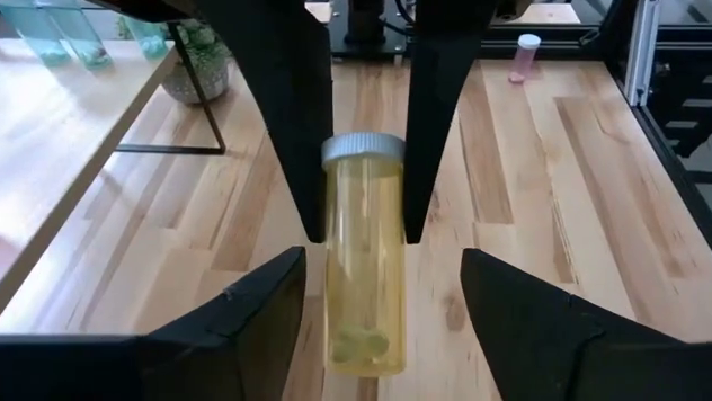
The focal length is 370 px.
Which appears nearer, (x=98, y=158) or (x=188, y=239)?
(x=98, y=158)

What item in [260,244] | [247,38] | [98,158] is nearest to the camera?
[247,38]

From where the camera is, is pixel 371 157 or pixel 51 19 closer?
pixel 371 157

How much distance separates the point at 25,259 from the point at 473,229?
351 millimetres

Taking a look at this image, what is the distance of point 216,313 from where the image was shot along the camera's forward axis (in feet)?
0.212

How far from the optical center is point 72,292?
1.136 feet

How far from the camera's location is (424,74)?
0.098 m

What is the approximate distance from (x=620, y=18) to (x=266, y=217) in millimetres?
534

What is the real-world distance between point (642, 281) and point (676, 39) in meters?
0.418

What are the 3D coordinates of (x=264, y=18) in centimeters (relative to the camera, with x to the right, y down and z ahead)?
(-2.4, -4.7, 9.4)

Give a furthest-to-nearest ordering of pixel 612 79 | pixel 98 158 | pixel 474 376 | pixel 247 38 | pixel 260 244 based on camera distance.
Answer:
1. pixel 612 79
2. pixel 260 244
3. pixel 474 376
4. pixel 98 158
5. pixel 247 38

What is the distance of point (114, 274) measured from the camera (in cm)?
35.6

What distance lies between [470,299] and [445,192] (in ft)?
1.030

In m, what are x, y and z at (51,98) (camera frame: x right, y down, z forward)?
(-0.247, -0.083, 0.294)

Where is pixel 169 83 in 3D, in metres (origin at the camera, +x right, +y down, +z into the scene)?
(-0.245, -0.153, 0.478)

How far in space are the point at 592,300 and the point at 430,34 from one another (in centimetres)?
32.7

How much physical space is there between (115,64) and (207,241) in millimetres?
182

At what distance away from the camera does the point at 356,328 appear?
98 mm

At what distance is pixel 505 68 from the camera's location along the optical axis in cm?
53.9

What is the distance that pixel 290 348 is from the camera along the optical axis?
0.291 feet

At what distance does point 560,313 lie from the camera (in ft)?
0.216

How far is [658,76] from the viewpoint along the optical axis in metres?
0.542

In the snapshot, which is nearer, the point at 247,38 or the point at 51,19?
the point at 247,38
